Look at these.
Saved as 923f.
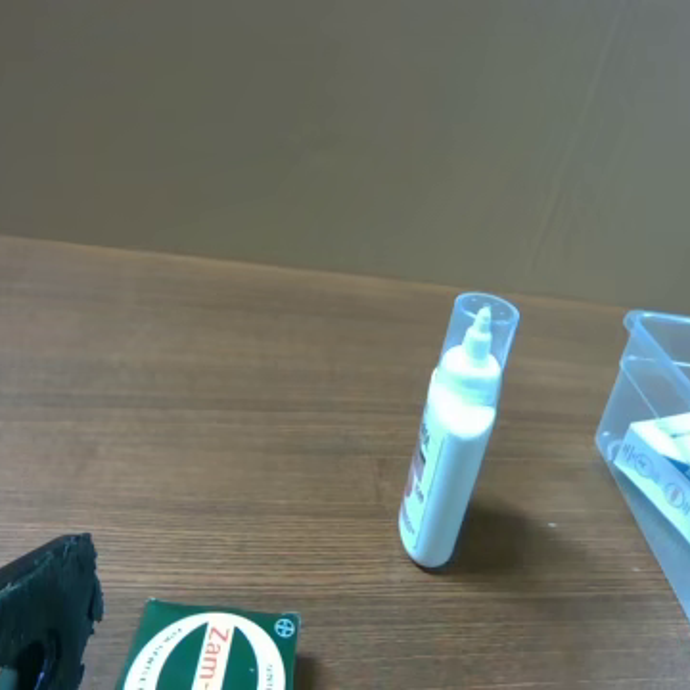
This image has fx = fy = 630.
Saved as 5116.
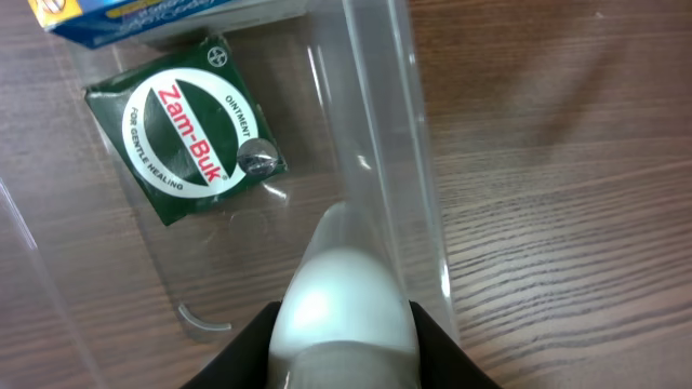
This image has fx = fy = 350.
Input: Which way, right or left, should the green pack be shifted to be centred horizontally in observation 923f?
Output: right
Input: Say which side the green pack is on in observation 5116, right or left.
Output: left
